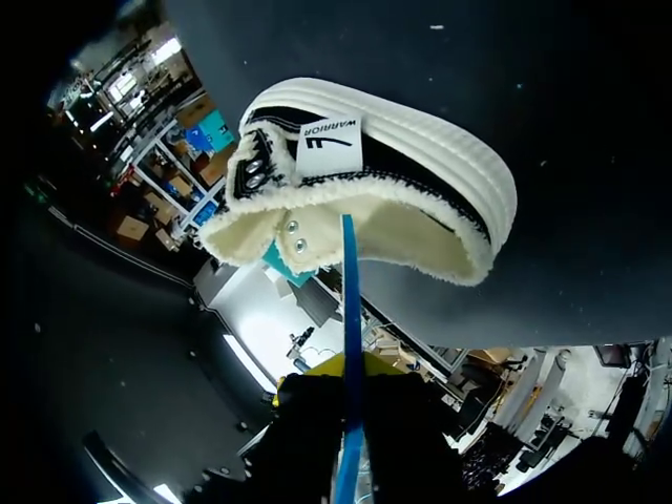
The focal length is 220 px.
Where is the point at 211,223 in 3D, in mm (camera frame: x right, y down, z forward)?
(-82, -27, 110)

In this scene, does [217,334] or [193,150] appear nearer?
[193,150]

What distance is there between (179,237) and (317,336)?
269.5 cm

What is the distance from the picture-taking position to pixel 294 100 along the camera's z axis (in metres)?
0.117

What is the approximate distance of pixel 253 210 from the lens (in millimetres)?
97

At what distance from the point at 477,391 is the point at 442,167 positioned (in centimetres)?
248.2

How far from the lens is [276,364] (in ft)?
10.821

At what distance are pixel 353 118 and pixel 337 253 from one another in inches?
3.64

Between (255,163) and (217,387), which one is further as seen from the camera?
(217,387)

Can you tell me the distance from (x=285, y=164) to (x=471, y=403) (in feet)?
8.237

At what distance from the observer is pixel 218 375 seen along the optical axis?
3.012 metres

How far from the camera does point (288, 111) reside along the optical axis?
4.71 inches

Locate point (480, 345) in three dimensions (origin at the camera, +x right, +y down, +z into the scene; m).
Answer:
(0.210, 0.125, 0.297)

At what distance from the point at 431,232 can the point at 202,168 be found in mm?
3052

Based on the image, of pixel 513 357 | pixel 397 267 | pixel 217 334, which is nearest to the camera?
pixel 397 267

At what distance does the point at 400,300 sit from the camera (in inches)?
18.42

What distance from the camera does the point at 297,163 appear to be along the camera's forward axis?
100 millimetres

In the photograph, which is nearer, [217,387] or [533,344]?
[533,344]

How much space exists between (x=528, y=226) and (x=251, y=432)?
410.6 centimetres

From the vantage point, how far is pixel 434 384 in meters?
2.260

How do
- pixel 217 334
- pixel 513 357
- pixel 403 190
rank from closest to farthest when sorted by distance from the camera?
pixel 403 190 < pixel 513 357 < pixel 217 334

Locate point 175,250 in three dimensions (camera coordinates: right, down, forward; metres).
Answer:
(-3.024, -0.310, 2.933)

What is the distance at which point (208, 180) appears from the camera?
2.302 metres
